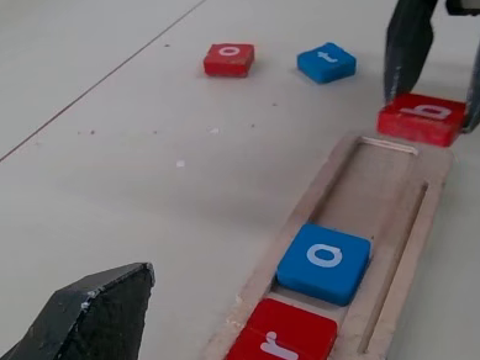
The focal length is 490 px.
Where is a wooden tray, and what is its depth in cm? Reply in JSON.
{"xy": [375, 191], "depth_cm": 24.2}
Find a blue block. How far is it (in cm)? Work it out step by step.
Location: (322, 263)
Edge pixels: (287, 250), (362, 275)
Apparent size = sqrt((362 - 287)^2 + (275 - 250)^2) = 79 px
Real size: about 3.3 cm
Depth = focal length * real size / apparent size = 490 * 3.3 / 79 = 20.5 cm
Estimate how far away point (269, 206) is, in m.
0.24
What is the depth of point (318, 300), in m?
0.20
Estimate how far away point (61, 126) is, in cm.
29.9
